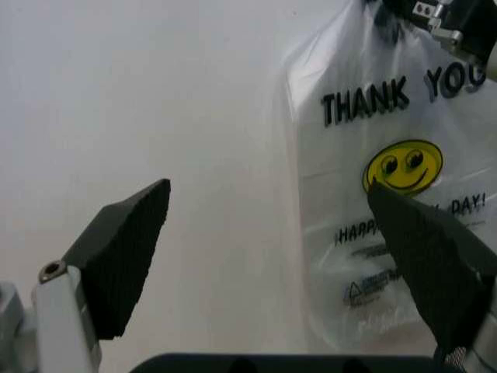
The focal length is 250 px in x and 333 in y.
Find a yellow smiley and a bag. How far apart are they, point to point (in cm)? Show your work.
Yellow smiley: at (409, 165), depth ≈ 36.2 cm
Bag: at (385, 108), depth ≈ 35.5 cm
Difference in the image plane ≈ 7.2 cm
Depth difference = 36.2 − 35.5 = 0.7 cm
Distance = √(difference in the image plane² + depth difference²) = √(7.2² + 0.7²) = 7.2 cm
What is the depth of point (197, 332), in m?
0.392
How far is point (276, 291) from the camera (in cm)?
39.9
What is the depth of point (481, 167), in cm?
35.9
